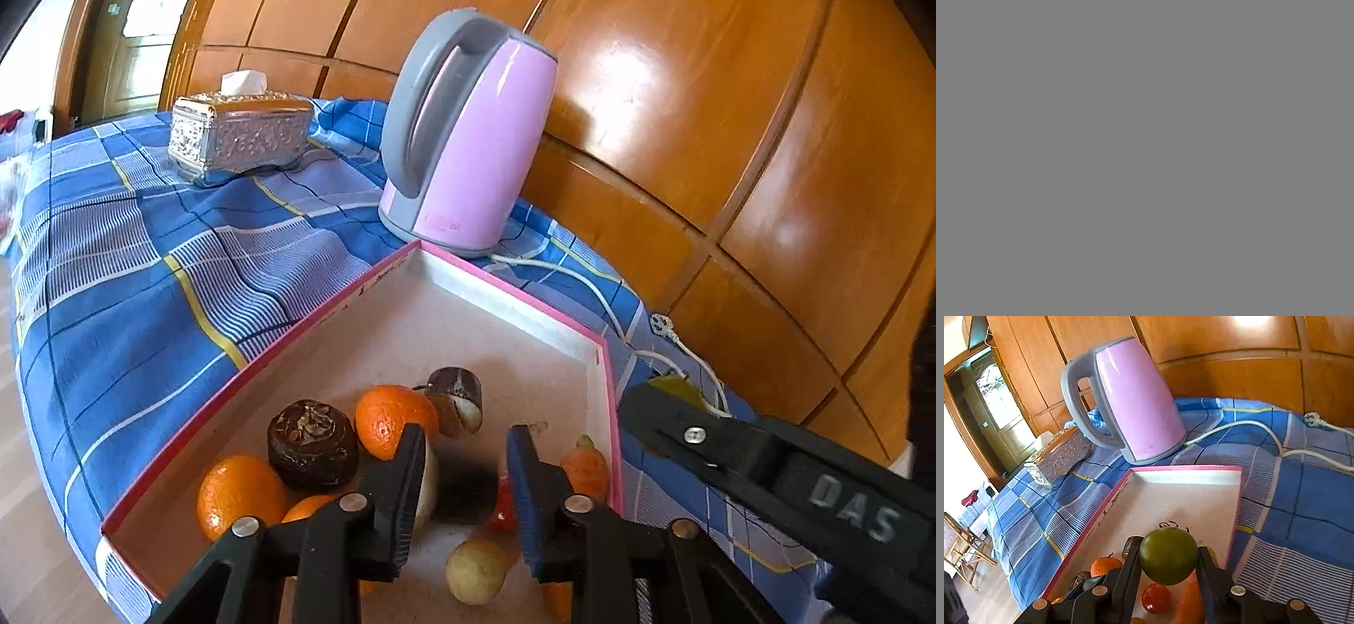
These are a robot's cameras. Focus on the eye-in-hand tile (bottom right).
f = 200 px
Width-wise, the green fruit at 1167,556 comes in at 0.03 m.
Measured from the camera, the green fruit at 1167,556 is 0.10 m away.
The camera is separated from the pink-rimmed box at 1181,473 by 0.30 m.
